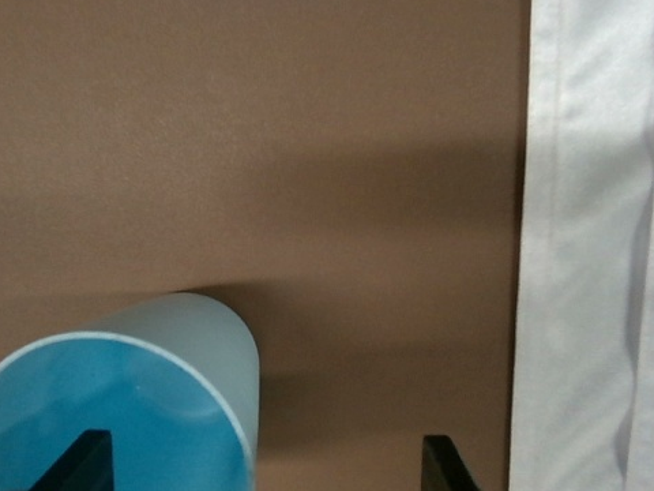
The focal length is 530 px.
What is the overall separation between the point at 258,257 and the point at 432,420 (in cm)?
9.5

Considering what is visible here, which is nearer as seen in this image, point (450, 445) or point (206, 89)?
point (450, 445)

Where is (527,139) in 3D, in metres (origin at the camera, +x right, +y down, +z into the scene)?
(0.072, -0.038, 0.194)

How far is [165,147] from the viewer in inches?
7.76

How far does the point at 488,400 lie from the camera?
0.689ft

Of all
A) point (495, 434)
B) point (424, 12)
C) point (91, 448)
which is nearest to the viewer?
point (91, 448)

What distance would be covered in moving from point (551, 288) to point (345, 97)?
105mm

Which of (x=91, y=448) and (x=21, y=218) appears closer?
(x=91, y=448)

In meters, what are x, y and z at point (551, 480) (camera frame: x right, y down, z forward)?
(0.090, 0.094, 0.213)

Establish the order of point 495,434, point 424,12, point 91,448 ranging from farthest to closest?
point 495,434
point 424,12
point 91,448

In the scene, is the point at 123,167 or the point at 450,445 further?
the point at 123,167

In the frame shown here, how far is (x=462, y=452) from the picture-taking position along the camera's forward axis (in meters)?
0.21

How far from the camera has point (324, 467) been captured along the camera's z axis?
0.21 meters

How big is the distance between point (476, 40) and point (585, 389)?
0.452ft

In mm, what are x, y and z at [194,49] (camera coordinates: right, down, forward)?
(-49, -71, 192)

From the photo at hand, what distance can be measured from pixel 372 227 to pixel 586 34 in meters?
0.10

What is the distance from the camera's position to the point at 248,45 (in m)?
0.19

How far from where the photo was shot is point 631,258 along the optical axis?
199 millimetres

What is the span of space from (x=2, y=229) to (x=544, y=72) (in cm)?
21.3

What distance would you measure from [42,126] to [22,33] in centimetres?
3.4

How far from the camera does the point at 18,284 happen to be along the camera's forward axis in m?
0.20

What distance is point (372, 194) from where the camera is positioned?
0.20 m

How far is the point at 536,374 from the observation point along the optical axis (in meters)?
0.21
